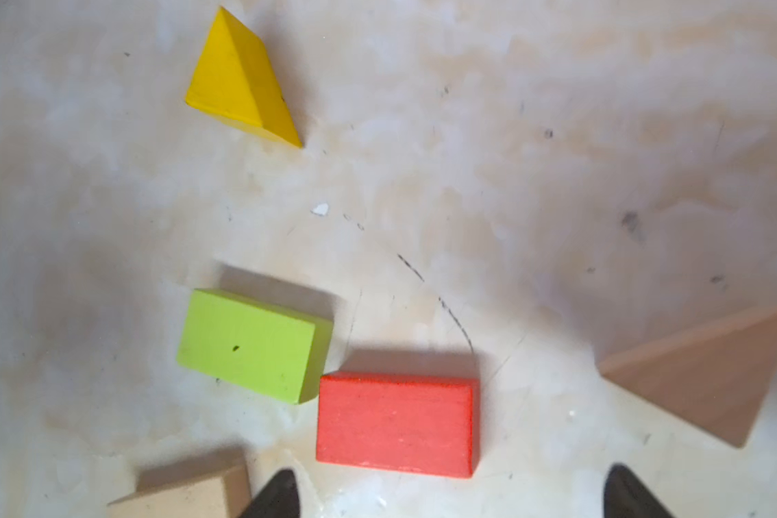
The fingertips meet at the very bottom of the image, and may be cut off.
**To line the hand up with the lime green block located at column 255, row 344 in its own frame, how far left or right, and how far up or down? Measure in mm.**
73 mm left, 24 mm down

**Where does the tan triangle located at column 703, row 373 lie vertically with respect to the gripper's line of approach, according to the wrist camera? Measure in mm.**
1 mm up

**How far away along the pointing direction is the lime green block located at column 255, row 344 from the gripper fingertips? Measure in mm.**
about 78 mm

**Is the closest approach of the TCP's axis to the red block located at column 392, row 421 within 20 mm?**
no

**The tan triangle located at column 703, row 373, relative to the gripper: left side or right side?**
right

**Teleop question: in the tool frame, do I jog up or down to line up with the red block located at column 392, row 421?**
down

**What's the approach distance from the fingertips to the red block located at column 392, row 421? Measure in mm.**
about 55 mm

